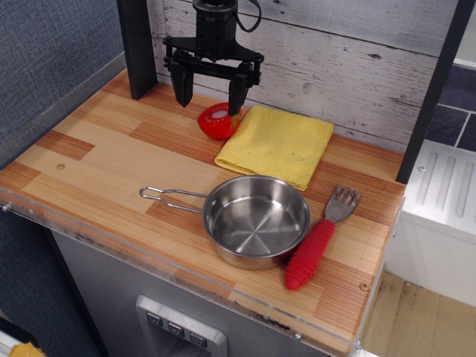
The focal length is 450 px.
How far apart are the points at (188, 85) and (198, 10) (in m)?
0.093
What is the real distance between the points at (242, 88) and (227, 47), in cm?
4.2
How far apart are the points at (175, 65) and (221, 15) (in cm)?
7.5
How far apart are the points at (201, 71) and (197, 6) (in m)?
0.070
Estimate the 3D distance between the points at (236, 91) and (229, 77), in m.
0.016
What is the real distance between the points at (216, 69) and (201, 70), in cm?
1.6
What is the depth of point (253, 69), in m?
0.444
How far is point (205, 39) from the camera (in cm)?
42.8
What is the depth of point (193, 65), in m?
0.456
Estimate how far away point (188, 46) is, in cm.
44.4
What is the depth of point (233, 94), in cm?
45.4
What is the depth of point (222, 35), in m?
0.421
